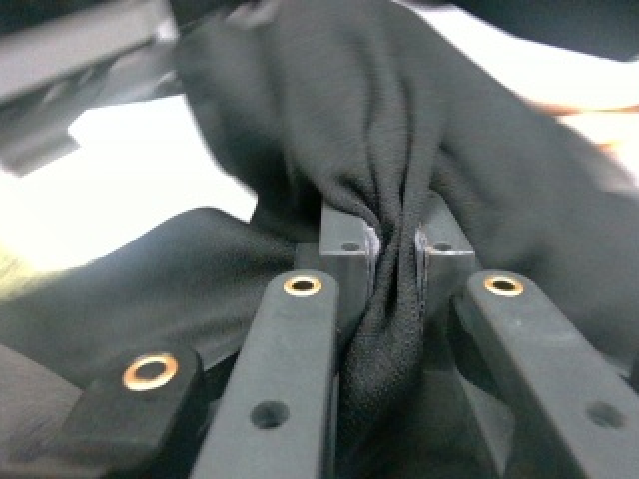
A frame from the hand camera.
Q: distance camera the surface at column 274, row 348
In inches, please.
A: Close to 2.6in.
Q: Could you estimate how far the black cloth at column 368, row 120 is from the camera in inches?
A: I'd say 5.0in.
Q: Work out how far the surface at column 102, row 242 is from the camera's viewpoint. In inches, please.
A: 13.2in from the camera.
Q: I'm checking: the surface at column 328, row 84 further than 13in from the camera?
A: No
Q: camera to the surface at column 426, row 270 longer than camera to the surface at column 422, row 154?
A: No
